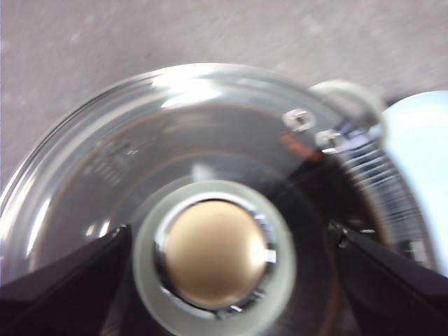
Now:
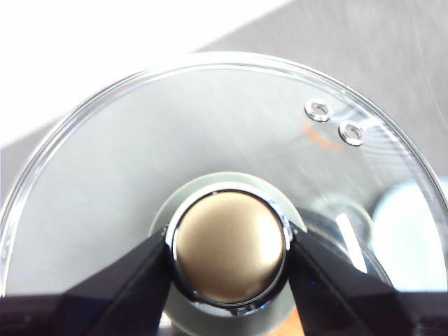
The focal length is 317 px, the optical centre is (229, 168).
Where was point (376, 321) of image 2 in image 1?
on the gripper
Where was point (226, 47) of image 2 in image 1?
out of view
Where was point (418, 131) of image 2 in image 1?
[429, 28]
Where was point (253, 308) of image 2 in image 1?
moved
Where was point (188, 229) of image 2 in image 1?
moved
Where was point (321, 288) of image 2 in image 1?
on the gripper
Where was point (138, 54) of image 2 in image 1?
out of view
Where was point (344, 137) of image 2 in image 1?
moved
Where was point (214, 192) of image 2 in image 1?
moved
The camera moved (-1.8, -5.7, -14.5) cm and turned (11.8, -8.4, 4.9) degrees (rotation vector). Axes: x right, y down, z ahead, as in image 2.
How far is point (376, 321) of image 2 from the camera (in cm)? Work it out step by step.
Match in image 1: it moves with the camera, so can't triangulate
Depth by eye ≈ 6.4 cm
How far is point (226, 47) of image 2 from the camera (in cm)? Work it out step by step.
Match in image 1: out of view, so can't triangulate
Depth by eye ≈ 69.9 cm
